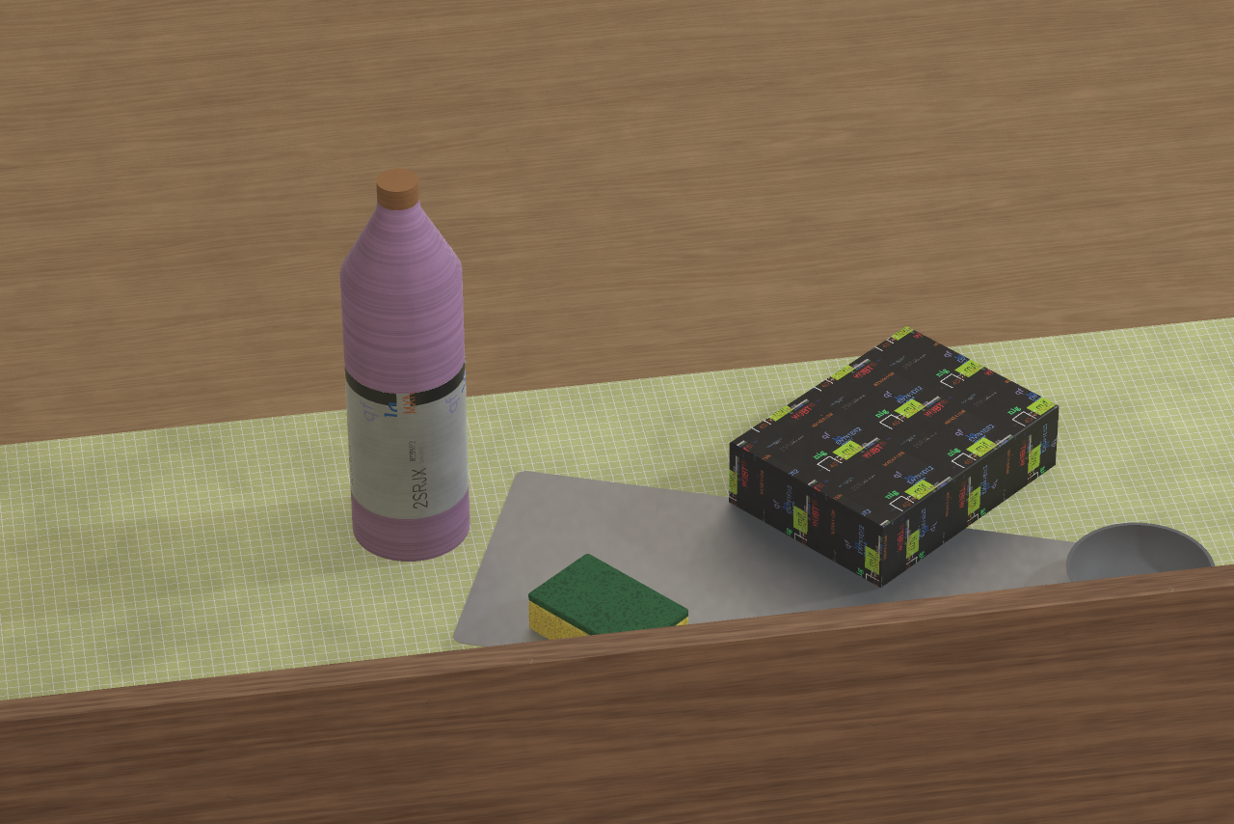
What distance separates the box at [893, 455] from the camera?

3.52 meters.

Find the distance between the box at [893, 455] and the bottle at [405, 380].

roughly 0.38 meters

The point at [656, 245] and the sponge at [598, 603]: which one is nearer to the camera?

That's the sponge at [598, 603].

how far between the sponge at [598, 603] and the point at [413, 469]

0.17 meters

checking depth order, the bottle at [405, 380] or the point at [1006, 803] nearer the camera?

Going with the point at [1006, 803].

